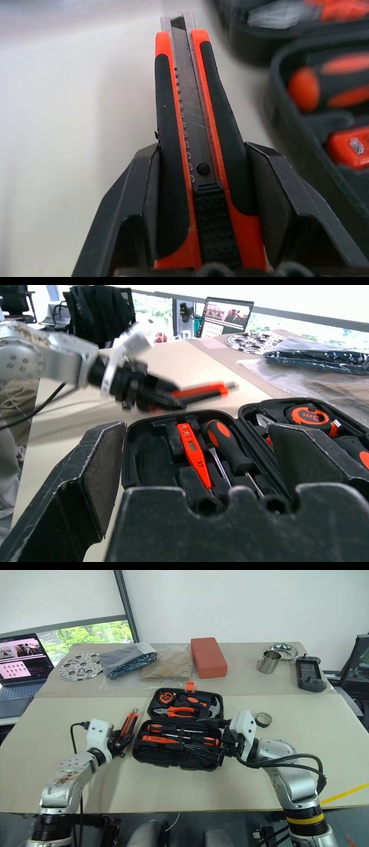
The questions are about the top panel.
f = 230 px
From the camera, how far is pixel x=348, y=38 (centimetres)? Its depth is about 12.9 cm.
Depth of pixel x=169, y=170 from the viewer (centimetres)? 8.2 cm, roughly.
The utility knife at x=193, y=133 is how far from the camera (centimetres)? Maybe 9.3 cm.
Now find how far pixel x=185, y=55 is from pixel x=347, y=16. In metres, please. approx 0.121 m
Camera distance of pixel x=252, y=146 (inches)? Looks like 3.3 in.
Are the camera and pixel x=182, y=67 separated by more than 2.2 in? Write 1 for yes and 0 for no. 1
